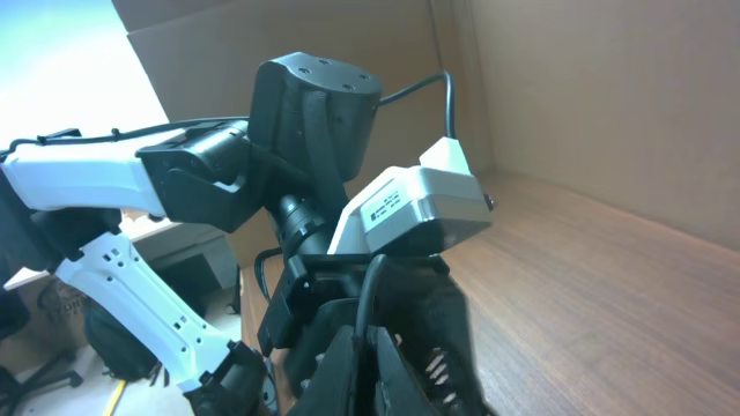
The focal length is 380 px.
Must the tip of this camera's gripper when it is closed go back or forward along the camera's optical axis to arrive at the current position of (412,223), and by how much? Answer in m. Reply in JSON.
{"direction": "forward", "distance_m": 0.059}

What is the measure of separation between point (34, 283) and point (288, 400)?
229.1cm

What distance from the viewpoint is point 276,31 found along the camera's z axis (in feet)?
2.884

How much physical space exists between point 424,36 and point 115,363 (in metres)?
2.119

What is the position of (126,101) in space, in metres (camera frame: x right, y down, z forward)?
(-1.237, -0.549, 1.921)

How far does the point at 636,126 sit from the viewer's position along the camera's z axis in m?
0.667

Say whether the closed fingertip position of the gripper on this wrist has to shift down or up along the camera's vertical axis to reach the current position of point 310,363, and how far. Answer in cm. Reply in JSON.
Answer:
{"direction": "down", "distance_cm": 3.8}

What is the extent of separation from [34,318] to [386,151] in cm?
236.1

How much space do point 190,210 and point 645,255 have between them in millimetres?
703

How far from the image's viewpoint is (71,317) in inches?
87.28

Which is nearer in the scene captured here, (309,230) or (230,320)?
(309,230)

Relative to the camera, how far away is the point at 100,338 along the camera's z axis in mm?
1843

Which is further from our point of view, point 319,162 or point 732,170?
point 732,170

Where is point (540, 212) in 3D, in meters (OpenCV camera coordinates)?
(0.389, 0.011, 0.833)

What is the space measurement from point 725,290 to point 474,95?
2.285 feet

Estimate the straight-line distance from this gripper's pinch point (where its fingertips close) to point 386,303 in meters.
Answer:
0.093

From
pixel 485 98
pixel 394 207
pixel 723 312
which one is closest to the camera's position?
pixel 394 207

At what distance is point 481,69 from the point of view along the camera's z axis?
1011 millimetres

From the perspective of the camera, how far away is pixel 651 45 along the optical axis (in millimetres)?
593

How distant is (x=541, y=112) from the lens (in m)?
0.868

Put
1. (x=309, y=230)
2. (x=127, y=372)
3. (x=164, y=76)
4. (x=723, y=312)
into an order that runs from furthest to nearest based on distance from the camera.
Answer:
(x=127, y=372)
(x=164, y=76)
(x=723, y=312)
(x=309, y=230)

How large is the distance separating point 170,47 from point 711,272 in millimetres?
1098

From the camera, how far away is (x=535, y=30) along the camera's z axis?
2.603 ft

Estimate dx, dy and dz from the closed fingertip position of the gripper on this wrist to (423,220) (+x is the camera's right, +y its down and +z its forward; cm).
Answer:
(2.3, -3.0, 5.4)

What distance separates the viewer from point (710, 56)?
1.734ft

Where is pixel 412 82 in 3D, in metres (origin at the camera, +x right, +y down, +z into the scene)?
(0.122, -0.329, 0.989)

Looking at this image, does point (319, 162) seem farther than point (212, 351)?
No
